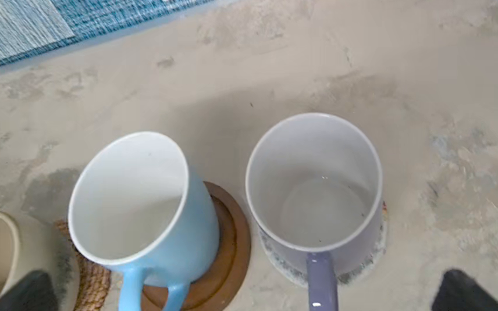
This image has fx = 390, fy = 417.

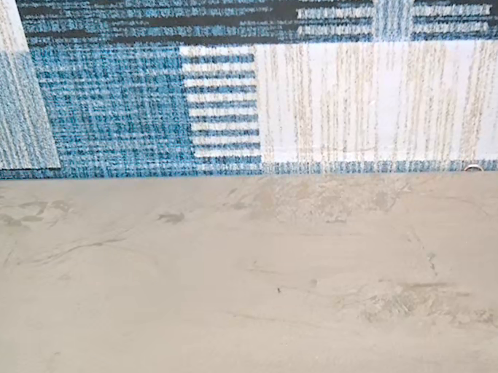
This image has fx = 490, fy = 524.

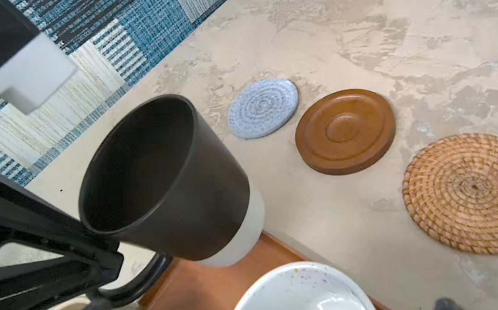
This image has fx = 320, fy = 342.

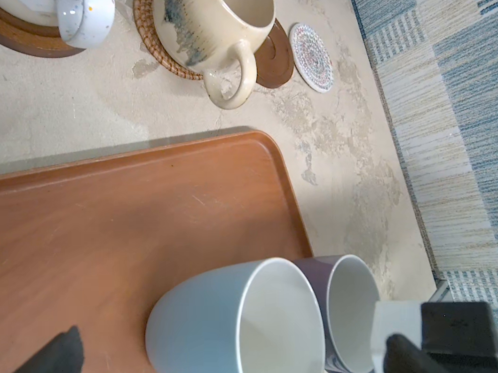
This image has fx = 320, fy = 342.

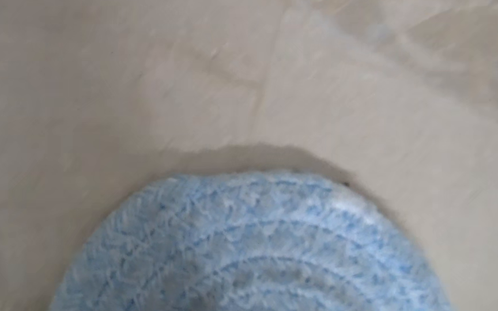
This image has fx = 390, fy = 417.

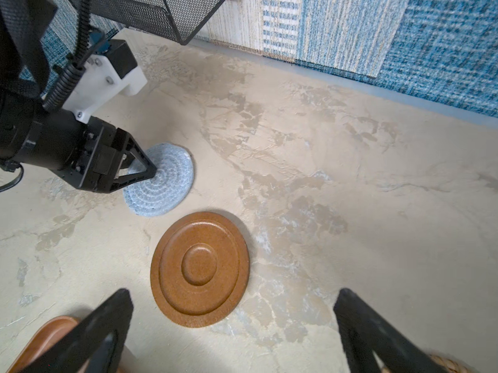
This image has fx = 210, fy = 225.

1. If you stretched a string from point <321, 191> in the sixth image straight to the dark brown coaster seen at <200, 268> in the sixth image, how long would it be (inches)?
Approx. 6.2 inches
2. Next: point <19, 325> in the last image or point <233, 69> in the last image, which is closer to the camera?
Point <19, 325> in the last image
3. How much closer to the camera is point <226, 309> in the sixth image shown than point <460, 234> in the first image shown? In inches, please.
4.3 inches
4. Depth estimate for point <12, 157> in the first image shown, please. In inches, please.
Approx. 18.0 inches
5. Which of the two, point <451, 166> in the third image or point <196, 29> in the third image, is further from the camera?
Point <196, 29> in the third image
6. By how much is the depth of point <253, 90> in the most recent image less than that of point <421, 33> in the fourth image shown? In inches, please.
12.0 inches
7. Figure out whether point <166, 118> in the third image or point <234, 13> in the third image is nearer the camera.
Point <166, 118> in the third image
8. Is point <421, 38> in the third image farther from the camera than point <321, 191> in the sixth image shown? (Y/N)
Y
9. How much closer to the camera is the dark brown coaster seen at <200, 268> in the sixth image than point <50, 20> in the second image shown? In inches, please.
10.4 inches
